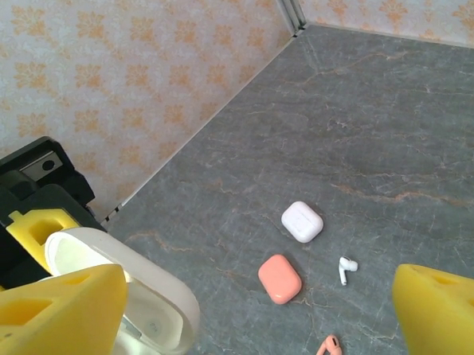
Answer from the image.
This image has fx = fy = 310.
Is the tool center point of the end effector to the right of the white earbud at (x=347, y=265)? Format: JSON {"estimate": false}
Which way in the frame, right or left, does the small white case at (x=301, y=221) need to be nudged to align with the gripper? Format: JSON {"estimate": "left"}
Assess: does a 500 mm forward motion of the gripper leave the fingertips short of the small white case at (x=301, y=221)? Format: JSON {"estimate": false}
